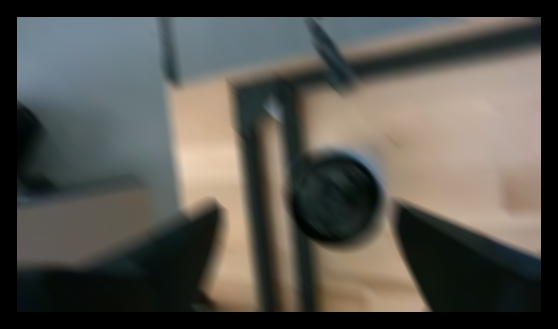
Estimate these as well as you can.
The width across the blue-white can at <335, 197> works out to 0.05 m.
